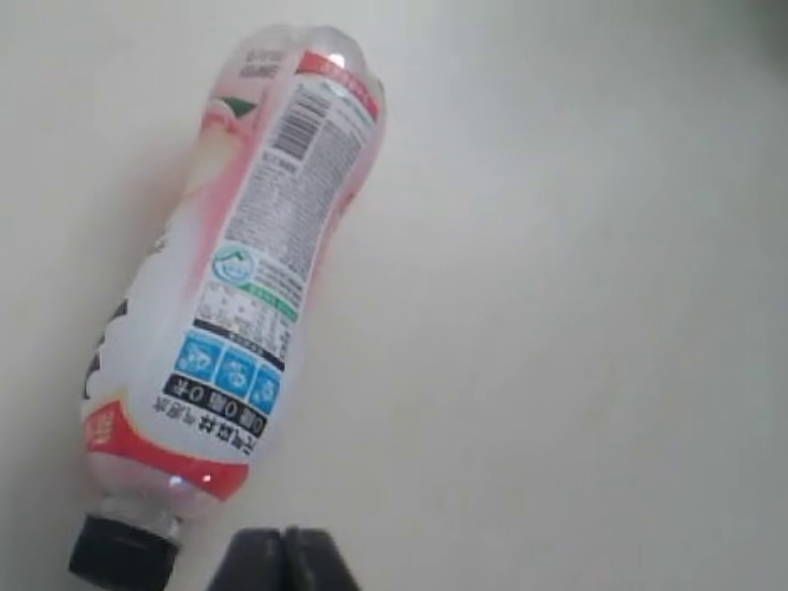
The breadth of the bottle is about 5.6 centimeters.
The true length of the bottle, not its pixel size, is 20.2 centimeters.
